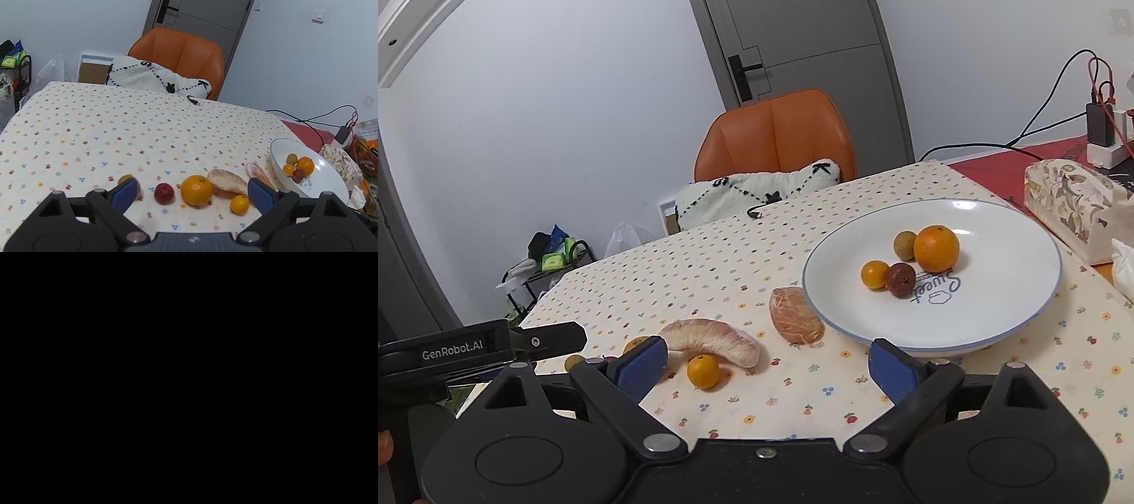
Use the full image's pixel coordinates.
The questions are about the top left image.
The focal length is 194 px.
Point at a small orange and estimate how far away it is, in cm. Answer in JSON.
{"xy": [239, 204], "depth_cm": 22.7}
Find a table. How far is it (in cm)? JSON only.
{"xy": [96, 127], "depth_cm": 29.4}
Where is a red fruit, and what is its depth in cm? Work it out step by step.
Pixel: (164, 192)
Opposite edges: (153, 193), (174, 193)
Apparent span = 174 − 153 = 21 px
Actual span ≈ 2.4 cm
Depth = focal length × actual span / apparent span = 194 × 2.4 / 21 = 22.2 cm
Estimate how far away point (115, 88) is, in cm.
44.5
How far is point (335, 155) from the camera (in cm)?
40.8
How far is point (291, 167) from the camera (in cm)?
32.6
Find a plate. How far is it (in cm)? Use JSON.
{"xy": [333, 184], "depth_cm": 32.8}
